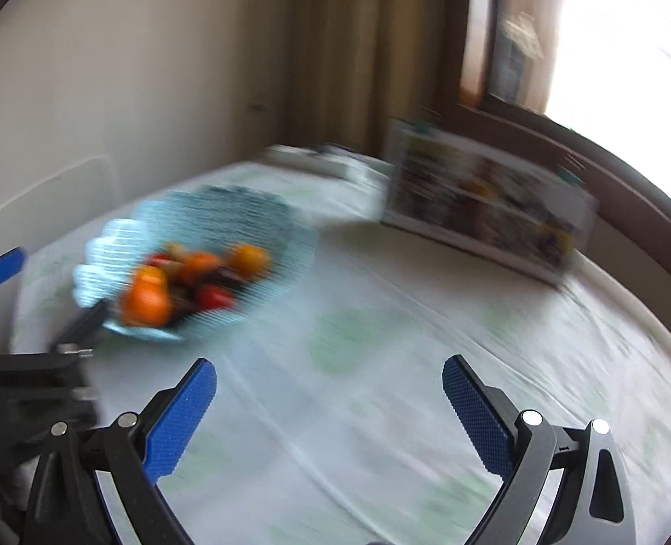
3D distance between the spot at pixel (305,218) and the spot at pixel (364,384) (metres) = 0.24
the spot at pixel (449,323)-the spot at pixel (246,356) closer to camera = spot at pixel (246,356)
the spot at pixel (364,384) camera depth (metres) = 0.19
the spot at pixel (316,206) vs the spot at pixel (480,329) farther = spot at pixel (316,206)
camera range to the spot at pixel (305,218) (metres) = 0.37
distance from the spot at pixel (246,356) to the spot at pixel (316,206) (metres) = 0.25
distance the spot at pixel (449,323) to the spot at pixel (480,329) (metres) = 0.03
